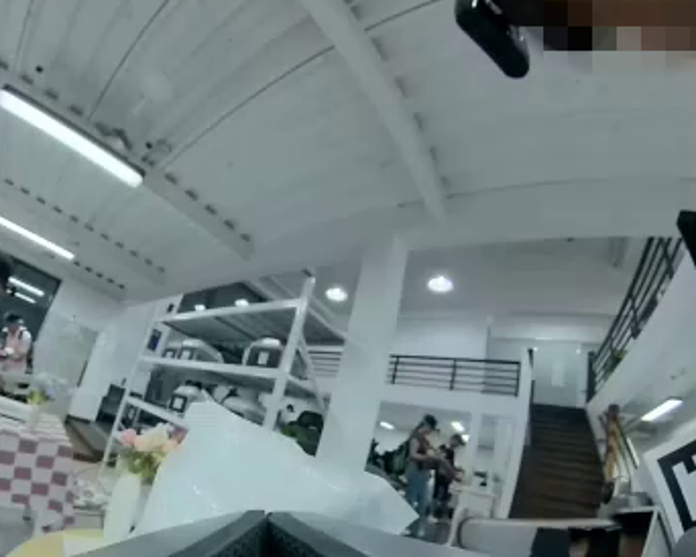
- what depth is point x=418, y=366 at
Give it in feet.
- about 25.7 feet
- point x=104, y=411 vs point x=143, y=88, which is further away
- point x=104, y=411
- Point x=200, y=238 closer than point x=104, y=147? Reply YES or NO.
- NO
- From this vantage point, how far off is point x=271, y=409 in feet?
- about 4.6 feet
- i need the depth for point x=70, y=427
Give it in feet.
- about 9.9 feet
